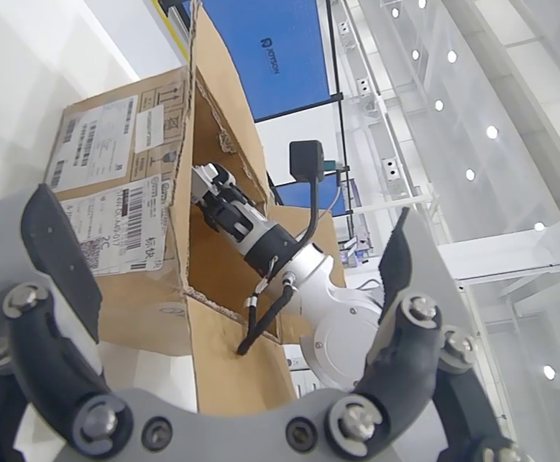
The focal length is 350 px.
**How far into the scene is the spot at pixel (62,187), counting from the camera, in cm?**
29.6

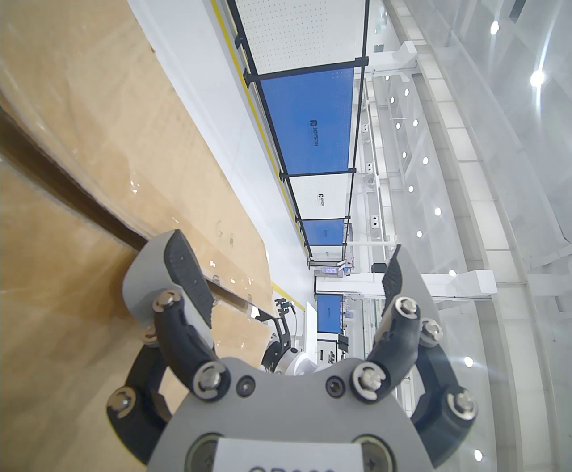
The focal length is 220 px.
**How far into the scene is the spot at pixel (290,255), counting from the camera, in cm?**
390.6

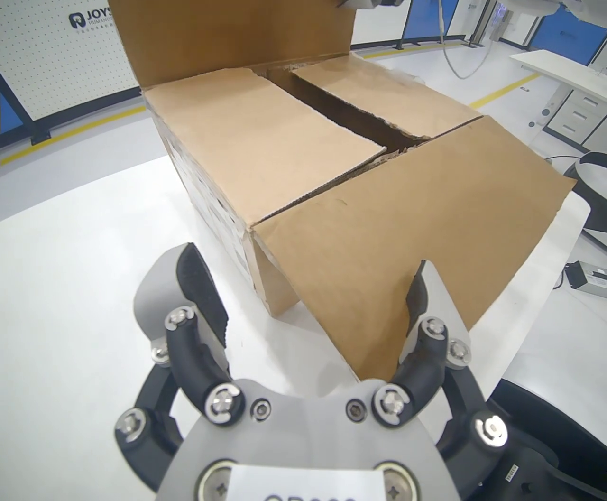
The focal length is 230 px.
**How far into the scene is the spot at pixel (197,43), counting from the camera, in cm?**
22.5

